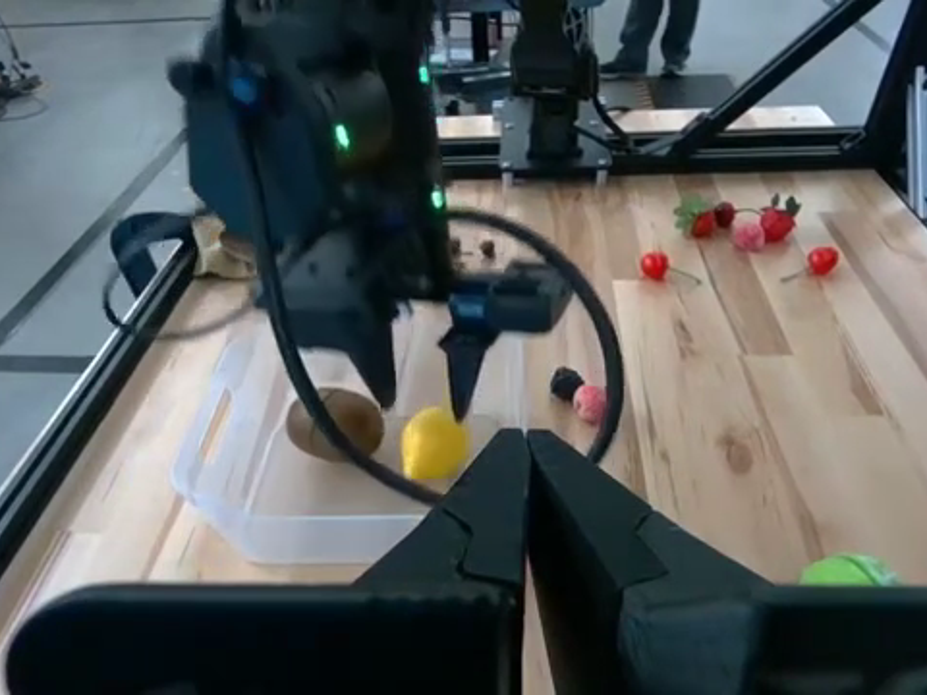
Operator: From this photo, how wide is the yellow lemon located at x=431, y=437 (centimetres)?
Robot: around 4.4 centimetres
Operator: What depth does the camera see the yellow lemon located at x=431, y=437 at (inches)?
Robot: around 16.3 inches
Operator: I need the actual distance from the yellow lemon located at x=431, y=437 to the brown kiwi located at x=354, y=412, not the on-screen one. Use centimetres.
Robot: around 5.5 centimetres
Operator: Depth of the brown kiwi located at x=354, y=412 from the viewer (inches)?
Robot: around 16.6 inches
